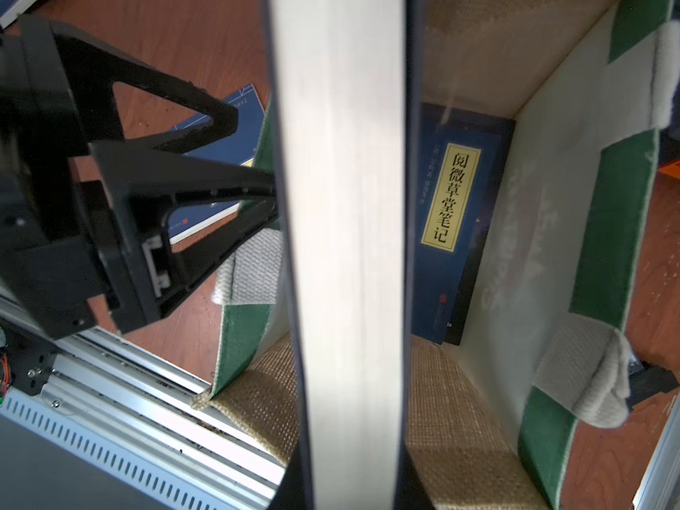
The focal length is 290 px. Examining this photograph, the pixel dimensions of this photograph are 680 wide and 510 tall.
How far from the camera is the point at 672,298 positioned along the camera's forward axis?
30.6cm

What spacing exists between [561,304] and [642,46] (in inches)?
4.58

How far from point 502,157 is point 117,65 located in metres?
0.275

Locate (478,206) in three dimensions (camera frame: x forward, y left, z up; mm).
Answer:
(252, -126, 41)

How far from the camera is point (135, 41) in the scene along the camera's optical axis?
1.303 ft

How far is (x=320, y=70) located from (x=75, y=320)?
12.8 centimetres

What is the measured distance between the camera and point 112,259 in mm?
106

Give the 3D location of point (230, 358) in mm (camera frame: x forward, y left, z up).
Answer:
(148, 55, -49)

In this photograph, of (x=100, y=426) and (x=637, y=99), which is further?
(x=100, y=426)

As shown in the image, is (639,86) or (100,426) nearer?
(639,86)

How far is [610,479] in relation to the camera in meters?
0.320

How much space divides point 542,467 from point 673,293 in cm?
34.3

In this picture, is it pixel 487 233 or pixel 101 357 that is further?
pixel 101 357

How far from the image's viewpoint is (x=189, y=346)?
39.6cm

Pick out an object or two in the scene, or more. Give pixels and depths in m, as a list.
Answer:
- navy book (452,198): 0.255 m

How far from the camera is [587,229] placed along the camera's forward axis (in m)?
0.140

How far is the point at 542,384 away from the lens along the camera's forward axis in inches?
5.51

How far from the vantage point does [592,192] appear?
0.462ft
